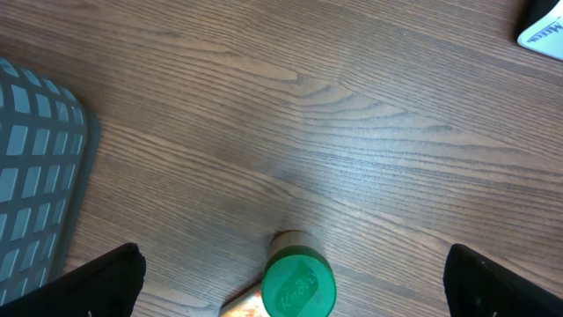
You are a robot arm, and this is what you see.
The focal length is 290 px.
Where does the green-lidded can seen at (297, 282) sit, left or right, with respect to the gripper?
right

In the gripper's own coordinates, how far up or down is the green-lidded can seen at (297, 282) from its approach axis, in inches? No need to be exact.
down 5

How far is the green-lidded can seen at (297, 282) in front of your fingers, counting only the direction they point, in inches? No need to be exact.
4

